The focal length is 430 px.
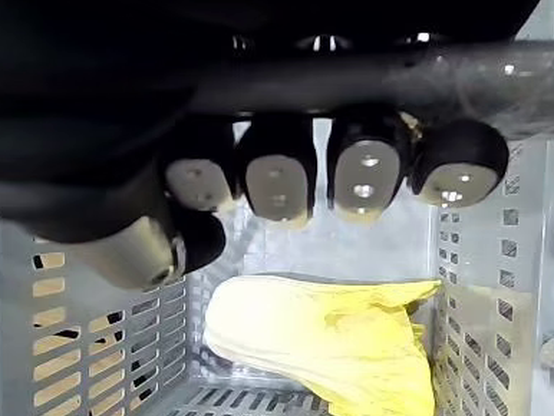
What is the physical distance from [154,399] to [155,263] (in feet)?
0.90

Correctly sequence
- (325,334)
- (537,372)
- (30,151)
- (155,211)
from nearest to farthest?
(30,151), (155,211), (537,372), (325,334)

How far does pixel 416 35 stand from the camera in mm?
70

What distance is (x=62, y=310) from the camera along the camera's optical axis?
252 mm

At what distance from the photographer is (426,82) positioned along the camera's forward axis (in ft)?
0.24

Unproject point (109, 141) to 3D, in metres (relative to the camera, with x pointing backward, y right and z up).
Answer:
(-0.064, -0.024, 0.010)

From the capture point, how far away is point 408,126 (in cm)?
8.0

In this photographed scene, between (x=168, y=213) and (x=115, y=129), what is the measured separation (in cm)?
3.1

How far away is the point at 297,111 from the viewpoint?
0.265 ft

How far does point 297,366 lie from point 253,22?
1.039 feet

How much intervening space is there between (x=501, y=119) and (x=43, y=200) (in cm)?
7.8

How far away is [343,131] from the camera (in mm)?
79

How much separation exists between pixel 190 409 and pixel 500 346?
22.8 cm

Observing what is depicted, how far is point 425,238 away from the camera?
34.2 centimetres

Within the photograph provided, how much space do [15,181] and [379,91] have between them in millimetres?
59

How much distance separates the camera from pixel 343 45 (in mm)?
74

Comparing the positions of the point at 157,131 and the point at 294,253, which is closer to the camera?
the point at 157,131

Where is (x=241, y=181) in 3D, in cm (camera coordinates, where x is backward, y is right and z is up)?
(-8.5, -0.7, 0.5)

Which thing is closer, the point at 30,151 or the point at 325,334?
the point at 30,151

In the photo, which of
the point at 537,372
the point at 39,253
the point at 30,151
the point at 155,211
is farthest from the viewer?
the point at 39,253

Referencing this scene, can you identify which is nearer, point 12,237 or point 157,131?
point 157,131

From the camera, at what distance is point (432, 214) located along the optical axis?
33.8 centimetres

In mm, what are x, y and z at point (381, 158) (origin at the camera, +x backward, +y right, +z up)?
(-77, 18, 9)
